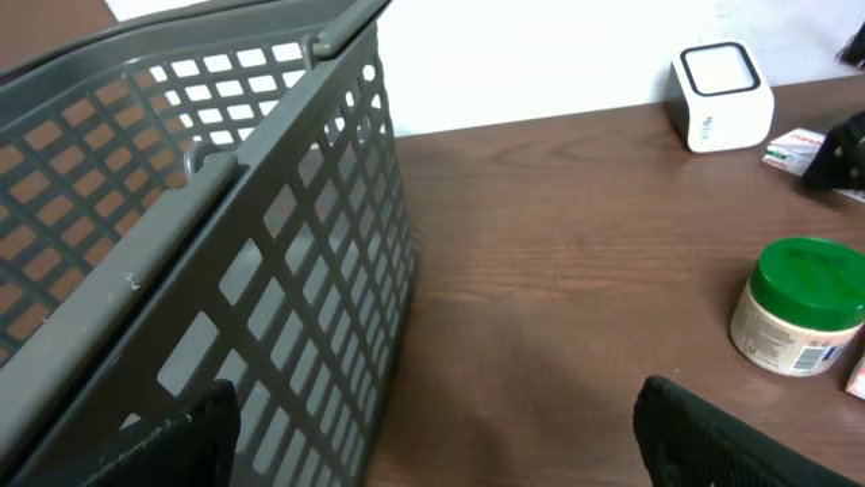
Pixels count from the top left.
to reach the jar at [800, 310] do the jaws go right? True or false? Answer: True.
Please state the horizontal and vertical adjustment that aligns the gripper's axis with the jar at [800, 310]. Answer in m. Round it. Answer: Right: 0.24 m and down: 0.09 m.
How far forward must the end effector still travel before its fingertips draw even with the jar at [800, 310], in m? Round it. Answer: 0.16 m.
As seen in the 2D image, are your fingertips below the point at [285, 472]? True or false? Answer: False.
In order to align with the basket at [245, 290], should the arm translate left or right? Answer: Left.
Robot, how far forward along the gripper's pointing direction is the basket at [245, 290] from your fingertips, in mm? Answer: 69 mm.
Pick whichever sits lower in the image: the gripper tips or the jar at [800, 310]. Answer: The gripper tips.
